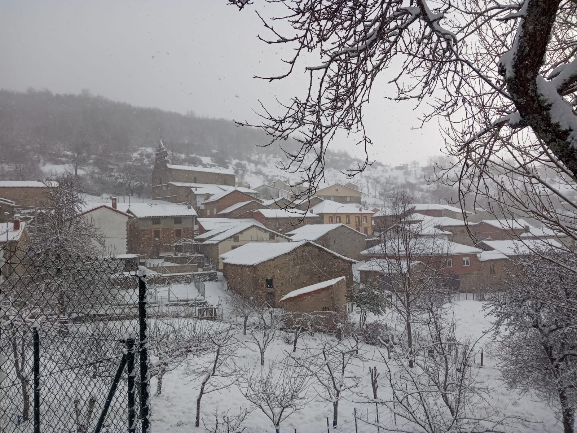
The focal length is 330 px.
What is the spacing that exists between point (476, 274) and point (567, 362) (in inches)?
698

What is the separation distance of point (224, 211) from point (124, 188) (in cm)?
2805

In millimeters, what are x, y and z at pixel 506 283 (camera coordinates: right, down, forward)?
(7406, 2281, 11141)

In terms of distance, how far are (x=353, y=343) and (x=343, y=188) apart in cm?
3970

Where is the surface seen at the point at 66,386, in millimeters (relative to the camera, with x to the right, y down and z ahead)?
(-4775, 3656, 7078)

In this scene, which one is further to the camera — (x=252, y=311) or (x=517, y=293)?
(x=252, y=311)

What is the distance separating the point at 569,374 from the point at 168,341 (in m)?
10.2

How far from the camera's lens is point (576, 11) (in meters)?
3.32

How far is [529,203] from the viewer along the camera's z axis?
124 inches

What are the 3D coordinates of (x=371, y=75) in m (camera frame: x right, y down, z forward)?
(0.74, -1.26, 2.92)

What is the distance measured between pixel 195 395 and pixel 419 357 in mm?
8816

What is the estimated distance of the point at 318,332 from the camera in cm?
1449

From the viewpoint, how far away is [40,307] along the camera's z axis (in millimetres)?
5148

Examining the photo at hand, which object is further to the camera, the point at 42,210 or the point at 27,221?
the point at 27,221

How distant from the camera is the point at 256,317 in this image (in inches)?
650

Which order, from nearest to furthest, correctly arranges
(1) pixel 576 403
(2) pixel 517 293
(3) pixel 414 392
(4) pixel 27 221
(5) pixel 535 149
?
(5) pixel 535 149 → (3) pixel 414 392 → (1) pixel 576 403 → (2) pixel 517 293 → (4) pixel 27 221

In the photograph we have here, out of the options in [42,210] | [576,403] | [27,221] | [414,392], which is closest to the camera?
[414,392]

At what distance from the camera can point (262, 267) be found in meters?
18.0

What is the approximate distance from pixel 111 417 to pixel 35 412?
508 centimetres

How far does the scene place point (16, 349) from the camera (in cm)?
614

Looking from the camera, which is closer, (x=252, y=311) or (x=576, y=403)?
(x=576, y=403)

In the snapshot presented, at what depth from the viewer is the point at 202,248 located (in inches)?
1095

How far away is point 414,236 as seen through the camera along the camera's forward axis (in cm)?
1502
